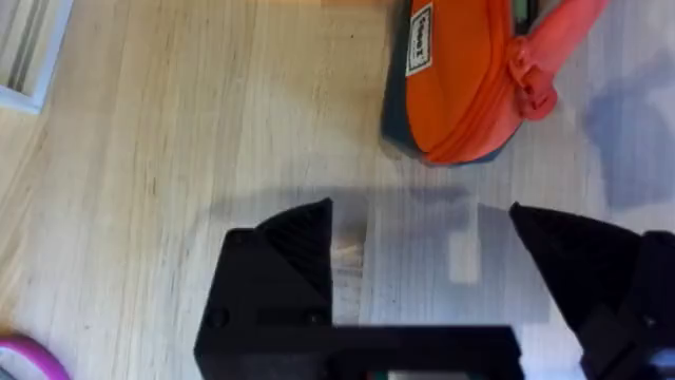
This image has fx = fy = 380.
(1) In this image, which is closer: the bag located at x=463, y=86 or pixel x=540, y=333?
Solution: the bag located at x=463, y=86
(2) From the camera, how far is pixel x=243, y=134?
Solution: 26.5 cm
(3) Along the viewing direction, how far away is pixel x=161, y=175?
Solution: 26.5 cm
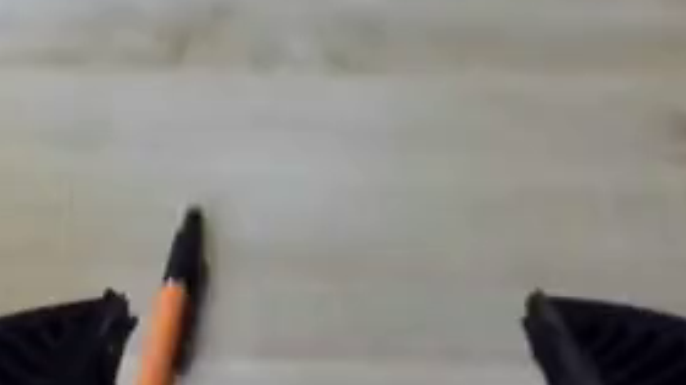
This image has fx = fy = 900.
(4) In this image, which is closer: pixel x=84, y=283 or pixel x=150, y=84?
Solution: pixel x=84, y=283
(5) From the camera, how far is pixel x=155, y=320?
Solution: 30.7 cm
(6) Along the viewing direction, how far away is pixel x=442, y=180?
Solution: 35.4 cm
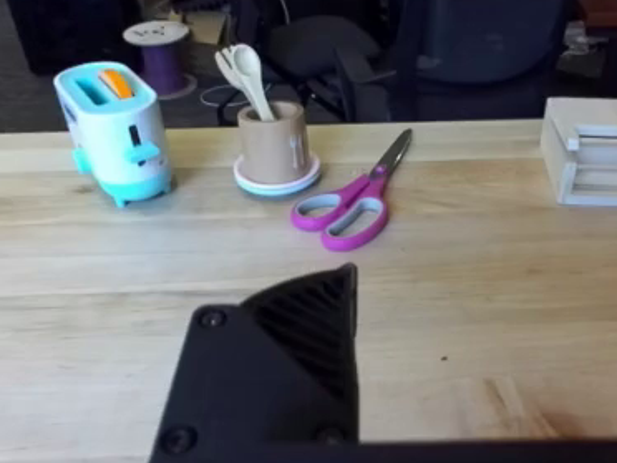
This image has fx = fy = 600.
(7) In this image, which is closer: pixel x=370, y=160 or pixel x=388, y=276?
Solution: pixel x=388, y=276
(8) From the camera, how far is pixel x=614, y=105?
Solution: 51.7 cm
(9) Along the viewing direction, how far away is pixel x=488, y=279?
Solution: 41.1 cm
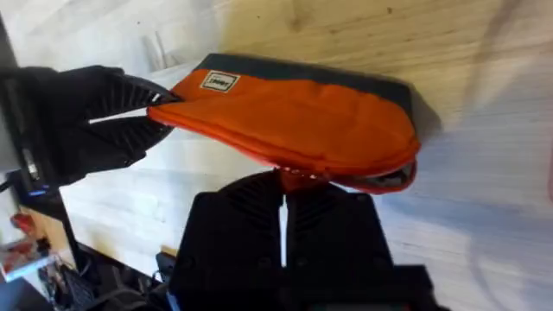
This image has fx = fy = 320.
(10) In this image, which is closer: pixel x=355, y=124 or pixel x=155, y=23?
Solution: pixel x=355, y=124
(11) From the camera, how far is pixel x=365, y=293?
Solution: 9.6 cm
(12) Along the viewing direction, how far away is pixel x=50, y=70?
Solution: 25.7 cm
